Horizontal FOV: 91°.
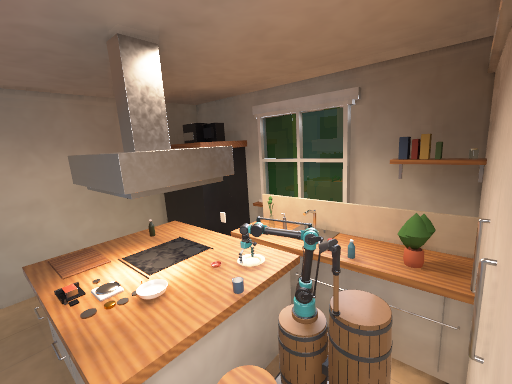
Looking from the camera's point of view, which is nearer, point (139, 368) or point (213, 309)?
point (139, 368)

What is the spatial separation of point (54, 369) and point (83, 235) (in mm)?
2190

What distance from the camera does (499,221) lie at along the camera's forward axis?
102.9 centimetres

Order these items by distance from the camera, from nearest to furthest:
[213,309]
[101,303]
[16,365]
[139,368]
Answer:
[139,368] < [213,309] < [101,303] < [16,365]

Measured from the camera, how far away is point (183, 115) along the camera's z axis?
5425 mm

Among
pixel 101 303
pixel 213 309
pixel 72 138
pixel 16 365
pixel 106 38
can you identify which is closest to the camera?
pixel 213 309

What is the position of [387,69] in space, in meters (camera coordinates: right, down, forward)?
(1.641, -1.529, 3.130)

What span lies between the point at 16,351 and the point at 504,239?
4220 millimetres

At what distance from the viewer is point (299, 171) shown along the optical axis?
403.7cm

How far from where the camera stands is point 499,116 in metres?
1.541

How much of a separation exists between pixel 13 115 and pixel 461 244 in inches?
218.38

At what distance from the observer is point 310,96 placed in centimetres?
372.4

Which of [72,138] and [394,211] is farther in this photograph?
[72,138]

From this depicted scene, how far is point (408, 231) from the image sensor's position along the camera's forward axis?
212.5cm

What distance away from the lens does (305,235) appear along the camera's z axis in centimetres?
175.8

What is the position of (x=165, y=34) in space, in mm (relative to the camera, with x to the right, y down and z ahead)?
(-736, -1280, 2039)

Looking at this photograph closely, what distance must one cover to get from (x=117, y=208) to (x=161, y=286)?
3.091 meters

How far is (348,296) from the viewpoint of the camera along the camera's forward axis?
5.515ft

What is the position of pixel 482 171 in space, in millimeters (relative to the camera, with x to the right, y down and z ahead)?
(2211, -200, 2449)

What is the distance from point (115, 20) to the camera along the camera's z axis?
1773mm

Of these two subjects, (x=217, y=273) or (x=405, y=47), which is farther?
(x=405, y=47)

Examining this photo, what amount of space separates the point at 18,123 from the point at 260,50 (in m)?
3.506

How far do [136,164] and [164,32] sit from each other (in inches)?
44.57
